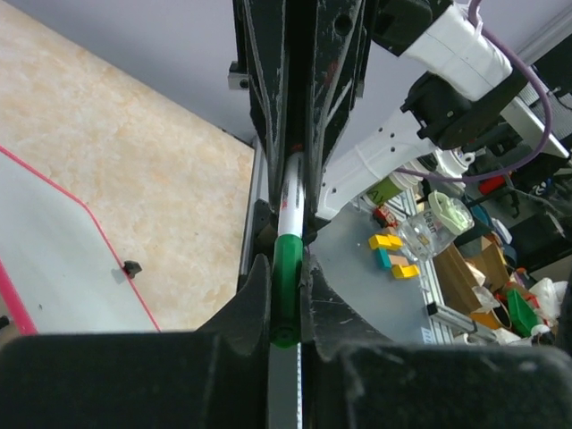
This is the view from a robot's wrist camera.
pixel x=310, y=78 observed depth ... 7 inches.
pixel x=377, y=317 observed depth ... 31 inches.
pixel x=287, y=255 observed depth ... 5 inches.
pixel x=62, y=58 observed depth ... 26 inches.
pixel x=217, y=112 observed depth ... 34 inches.
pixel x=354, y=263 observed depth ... 34 inches.
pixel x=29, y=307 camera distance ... 9 inches.
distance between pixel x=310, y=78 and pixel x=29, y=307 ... 8 inches.
